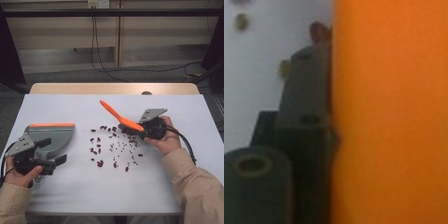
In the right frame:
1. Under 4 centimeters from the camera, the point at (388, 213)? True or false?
false
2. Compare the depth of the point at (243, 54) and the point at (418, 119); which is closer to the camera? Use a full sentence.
Of the point at (243, 54) and the point at (418, 119), nearest the camera position is the point at (418, 119).
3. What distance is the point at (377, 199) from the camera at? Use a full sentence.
In this image, the depth of the point at (377, 199) is roughly 8 centimeters.
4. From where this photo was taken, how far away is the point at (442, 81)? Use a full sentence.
The point at (442, 81) lies at roughly 8 centimeters from the camera.
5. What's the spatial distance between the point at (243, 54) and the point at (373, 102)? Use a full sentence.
The 3D distance between the point at (243, 54) and the point at (373, 102) comes to 8 centimeters.
